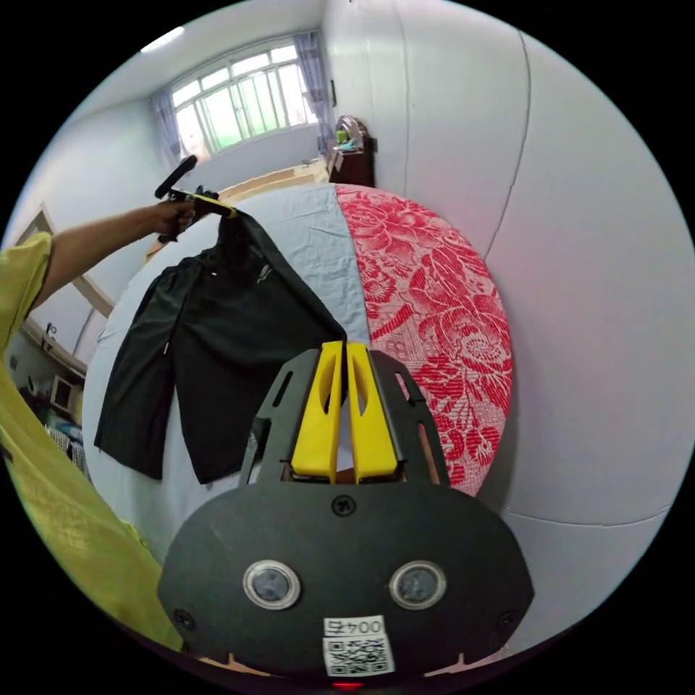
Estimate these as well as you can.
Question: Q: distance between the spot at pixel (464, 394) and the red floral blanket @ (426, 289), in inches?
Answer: Close to 10.1 inches.

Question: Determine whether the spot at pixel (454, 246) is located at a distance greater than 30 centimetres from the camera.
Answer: yes

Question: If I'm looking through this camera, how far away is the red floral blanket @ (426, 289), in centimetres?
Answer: 44.9 centimetres.

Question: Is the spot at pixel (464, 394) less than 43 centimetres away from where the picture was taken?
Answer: yes

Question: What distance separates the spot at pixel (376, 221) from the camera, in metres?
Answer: 0.614 metres.

